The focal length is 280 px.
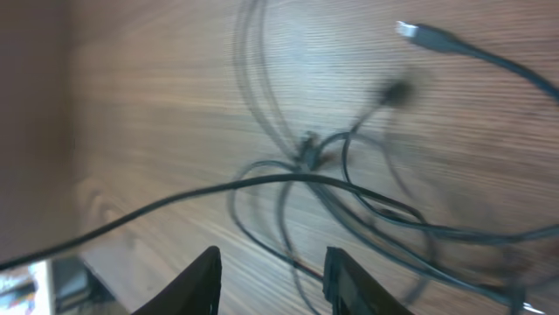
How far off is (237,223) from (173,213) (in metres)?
0.137

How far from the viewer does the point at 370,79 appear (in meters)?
0.206

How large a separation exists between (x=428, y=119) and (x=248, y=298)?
0.263m

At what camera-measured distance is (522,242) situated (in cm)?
16.0

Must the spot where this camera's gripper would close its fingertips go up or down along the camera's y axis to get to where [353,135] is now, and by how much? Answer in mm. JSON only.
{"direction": "up", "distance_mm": 52}

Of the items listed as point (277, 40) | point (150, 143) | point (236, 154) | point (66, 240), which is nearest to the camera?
point (277, 40)

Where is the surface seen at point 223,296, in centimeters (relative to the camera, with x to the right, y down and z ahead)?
(-6.6, 17.2, 34.8)

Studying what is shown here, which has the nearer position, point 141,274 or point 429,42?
point 429,42

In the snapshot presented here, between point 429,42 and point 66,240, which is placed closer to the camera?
point 429,42

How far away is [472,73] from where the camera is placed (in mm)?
168

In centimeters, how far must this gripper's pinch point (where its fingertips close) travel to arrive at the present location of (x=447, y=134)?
14.6

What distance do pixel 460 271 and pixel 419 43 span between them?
0.493ft

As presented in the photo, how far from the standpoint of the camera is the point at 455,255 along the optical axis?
18.2cm

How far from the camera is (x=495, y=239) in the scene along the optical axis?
168 millimetres

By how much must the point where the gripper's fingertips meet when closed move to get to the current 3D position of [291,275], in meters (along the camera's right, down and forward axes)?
(0.014, 0.080, 0.179)

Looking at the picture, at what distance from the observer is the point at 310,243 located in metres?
0.255

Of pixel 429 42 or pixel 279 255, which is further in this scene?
pixel 279 255

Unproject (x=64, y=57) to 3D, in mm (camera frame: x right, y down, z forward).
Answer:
(-487, -228, 643)

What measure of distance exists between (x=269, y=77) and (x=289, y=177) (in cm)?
9.6

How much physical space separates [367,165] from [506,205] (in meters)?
0.086

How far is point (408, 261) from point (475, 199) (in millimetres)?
63

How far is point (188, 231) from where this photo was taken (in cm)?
38.4

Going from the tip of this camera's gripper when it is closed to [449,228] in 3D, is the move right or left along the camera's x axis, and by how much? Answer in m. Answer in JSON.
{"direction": "right", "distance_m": 0.113}

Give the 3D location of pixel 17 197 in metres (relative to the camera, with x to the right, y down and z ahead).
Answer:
(-0.575, 0.090, 0.624)

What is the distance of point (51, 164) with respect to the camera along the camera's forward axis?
2.160 feet

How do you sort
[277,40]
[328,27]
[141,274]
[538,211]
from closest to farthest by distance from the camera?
[538,211], [328,27], [277,40], [141,274]

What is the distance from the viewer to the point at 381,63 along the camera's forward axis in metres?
0.201
